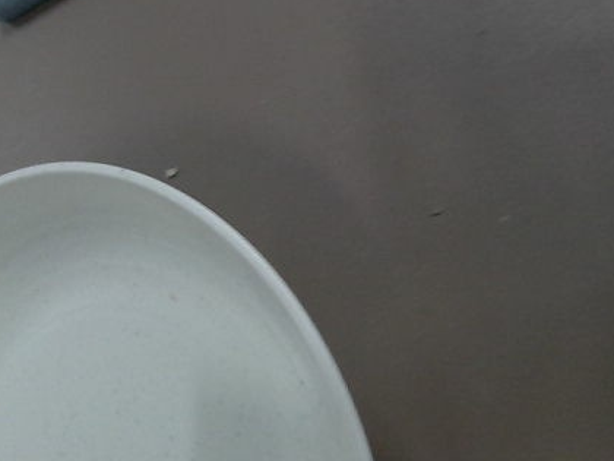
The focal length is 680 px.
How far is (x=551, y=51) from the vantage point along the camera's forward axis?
0.775 feet

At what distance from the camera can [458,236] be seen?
0.244m

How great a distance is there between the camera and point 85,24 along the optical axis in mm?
356

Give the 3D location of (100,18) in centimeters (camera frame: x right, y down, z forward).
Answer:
(-10.8, -11.1, 35.1)

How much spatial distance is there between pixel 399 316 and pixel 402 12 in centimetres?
12.1

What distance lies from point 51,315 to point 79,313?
0.011 metres

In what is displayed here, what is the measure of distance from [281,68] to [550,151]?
0.397ft

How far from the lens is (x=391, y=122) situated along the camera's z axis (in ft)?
0.864

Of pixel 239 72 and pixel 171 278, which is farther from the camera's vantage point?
pixel 239 72

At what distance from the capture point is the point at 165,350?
21.2 cm

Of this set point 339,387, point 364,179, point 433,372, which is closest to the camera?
point 339,387

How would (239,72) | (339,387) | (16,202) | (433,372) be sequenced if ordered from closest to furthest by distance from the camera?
(339,387) → (16,202) → (433,372) → (239,72)

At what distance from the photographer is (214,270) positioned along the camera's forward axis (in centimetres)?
20.5

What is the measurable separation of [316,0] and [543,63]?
0.103 metres

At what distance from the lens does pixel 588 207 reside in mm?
224

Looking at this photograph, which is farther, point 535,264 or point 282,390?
point 535,264

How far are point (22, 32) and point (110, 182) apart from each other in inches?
9.40

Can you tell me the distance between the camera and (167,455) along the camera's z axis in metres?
0.209

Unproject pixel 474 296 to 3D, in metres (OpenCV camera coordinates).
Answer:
(0.059, 0.023, 0.239)

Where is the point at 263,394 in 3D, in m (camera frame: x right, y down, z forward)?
(-0.013, 0.049, 0.206)

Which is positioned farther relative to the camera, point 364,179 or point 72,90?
point 72,90

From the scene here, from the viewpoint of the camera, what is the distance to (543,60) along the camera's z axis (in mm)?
237

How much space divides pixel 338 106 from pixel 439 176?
5.4 cm
